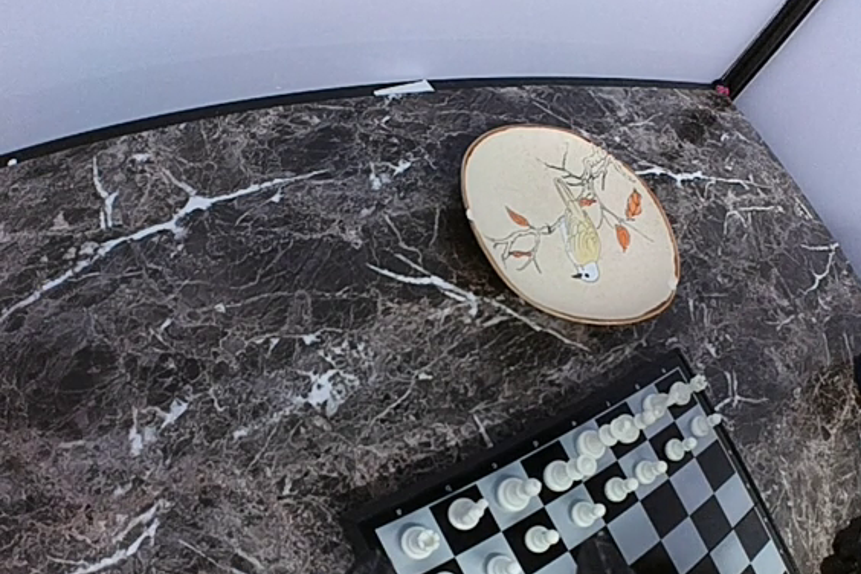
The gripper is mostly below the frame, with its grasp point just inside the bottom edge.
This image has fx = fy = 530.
Does the ray from the fingers go within 5 centimeters of the round beige plate at (x=571, y=229)? (Y/N) Answer: N.
What is the remaining forward travel for the fingers to reach the round beige plate at (x=571, y=229)? In cm, please. Answer in a sentence. Answer: The round beige plate at (x=571, y=229) lies ahead of the gripper tips, along the gripper axis, by 34.3 centimeters.
If you want to line up with the small square black-and-silver checkered chessboard at (x=696, y=521), is it a left or a right move? Answer in a sentence. Answer: Aligning the TCP with the small square black-and-silver checkered chessboard at (x=696, y=521) requires a shift to the right.
Need depth of the small square black-and-silver checkered chessboard at (x=696, y=521) from the camera. In cm, please. Answer in a sentence. Answer: The small square black-and-silver checkered chessboard at (x=696, y=521) appears at a camera distance of 32.0 centimeters.
